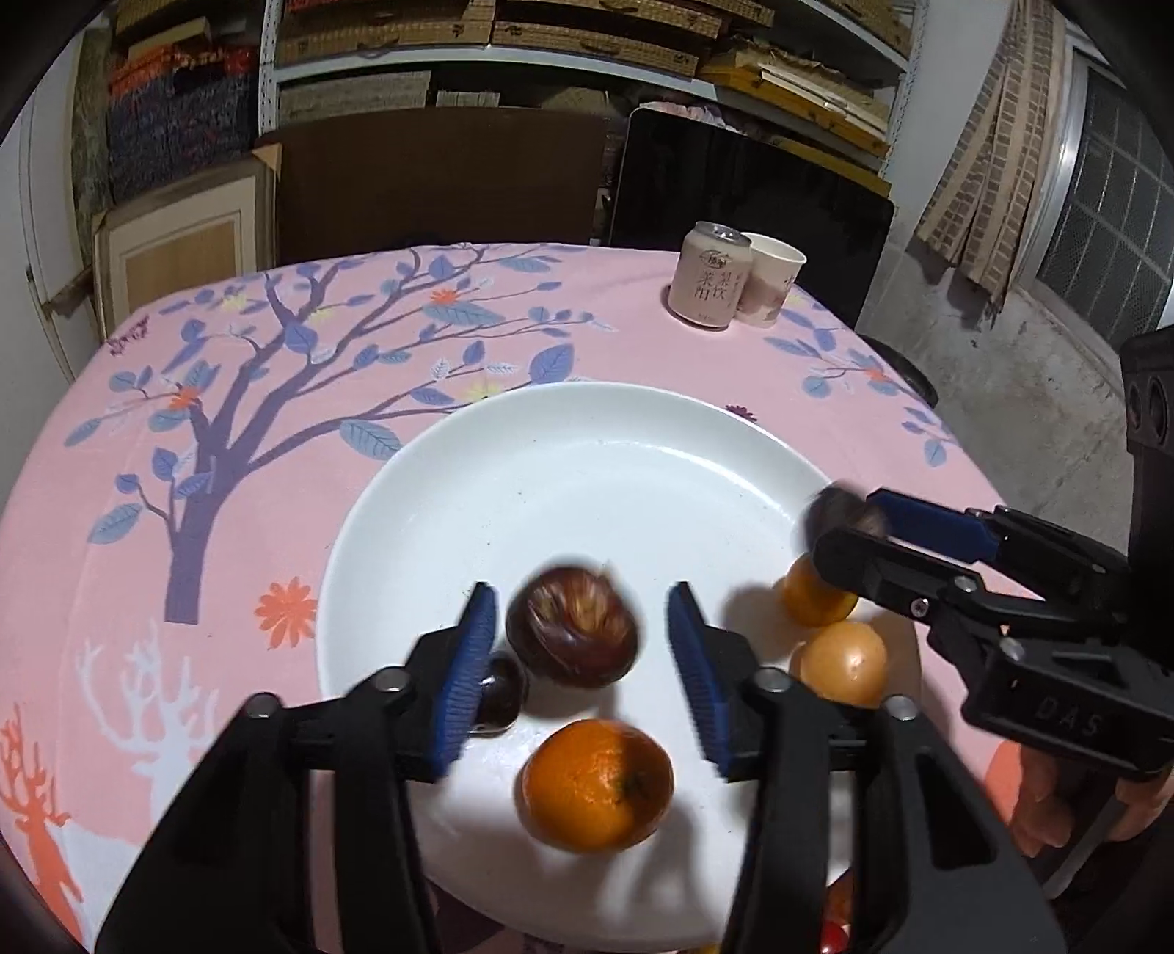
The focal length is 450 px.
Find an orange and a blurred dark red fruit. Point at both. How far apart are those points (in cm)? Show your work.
Orange: at (596, 786), depth: about 10.3 cm
Blurred dark red fruit: at (571, 626), depth: about 14.7 cm
Offset in the image plane: about 3.5 cm
Depth offset = 14.7 - 10.3 = 4.4 cm
Straight-line distance = sqrt(offset in the image plane^2 + depth offset^2) = sqrt(3.5^2 + 4.4^2) = 5.6 cm
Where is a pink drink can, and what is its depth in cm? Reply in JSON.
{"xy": [709, 276], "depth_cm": 35.0}
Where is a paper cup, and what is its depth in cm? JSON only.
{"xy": [771, 279], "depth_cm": 37.1}
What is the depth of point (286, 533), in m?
0.183
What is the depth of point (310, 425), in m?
0.230
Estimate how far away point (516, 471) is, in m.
0.217
